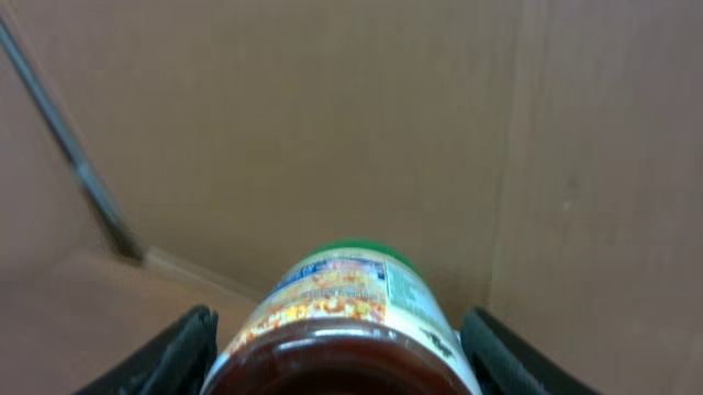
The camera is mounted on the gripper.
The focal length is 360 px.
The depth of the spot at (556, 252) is 267 mm.
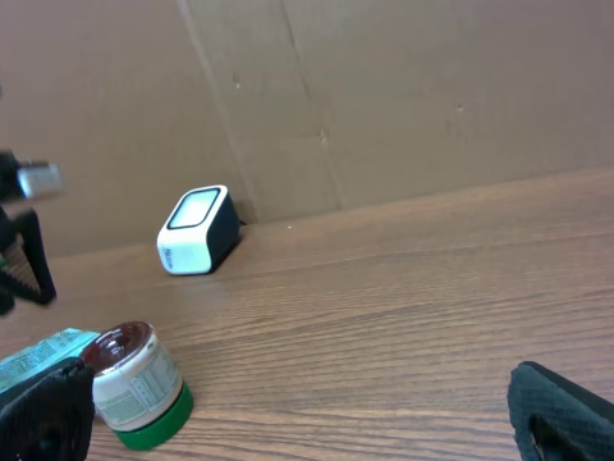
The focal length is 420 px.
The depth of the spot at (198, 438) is 330 mm.
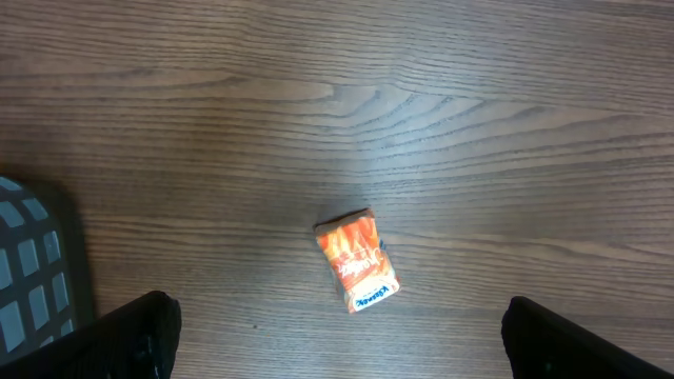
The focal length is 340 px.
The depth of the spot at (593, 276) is 329 mm.
